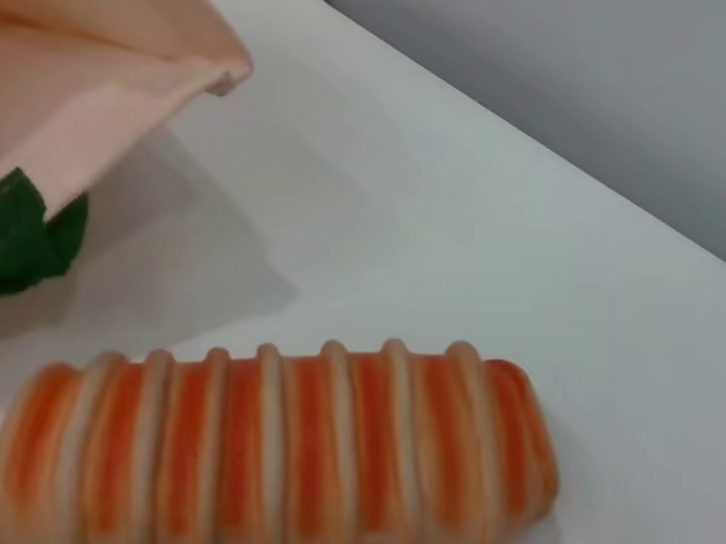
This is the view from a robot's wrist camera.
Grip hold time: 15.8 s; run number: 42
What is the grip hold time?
15.8 s
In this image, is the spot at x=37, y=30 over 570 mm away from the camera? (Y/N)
N
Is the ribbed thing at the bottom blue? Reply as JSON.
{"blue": false, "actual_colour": "orange"}
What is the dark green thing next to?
The pale pink item
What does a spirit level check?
It checks whether a surface is level or plumb.
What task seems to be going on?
Possibly handling a pale pink item; unclear
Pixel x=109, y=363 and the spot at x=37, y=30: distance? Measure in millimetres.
Approx. 173 mm
